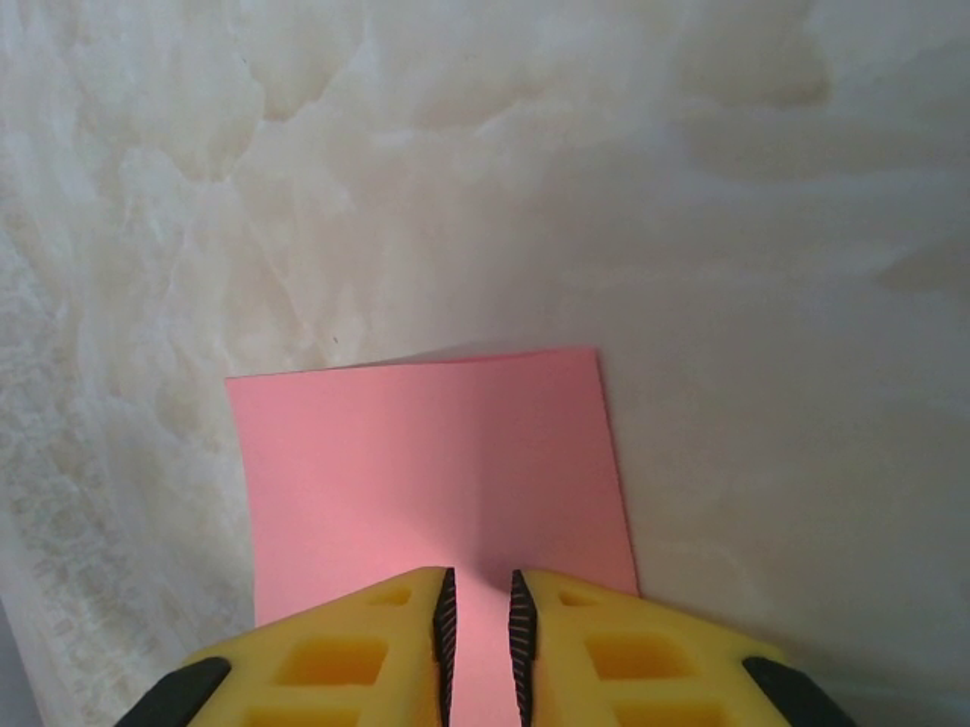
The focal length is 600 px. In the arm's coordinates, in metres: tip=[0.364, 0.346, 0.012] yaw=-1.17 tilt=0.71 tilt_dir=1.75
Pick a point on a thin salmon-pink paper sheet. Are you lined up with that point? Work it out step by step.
Thin salmon-pink paper sheet: at (473, 465)
Going straight down, the gripper lands at: (500, 586)
Gap right in the picture ≈ -0.006 m
Gap up in the picture ≈ 0.020 m
Picture right, in the arm's axes = (cos(yaw), sin(yaw)) = (cos(-1.17), sin(-1.17)) = (0.390, -0.921)
Picture up, in the arm's axes = (-sin(yaw), cos(yaw)) = (0.921, 0.390)
Move = gap right × picture right + gap up × picture up = -0.006 × (0.390, -0.921) + 0.020 × (0.921, 0.390) = (0.016, 0.013) m
Target = tip + move = (0.364, 0.346) + (0.016, 0.013) = (0.380, 0.359) m
Length of the move = √(0.016² + 0.013²) = 0.021 m
Lined up (within 0.02 m)? 0.021 ≥ 0.02, so no
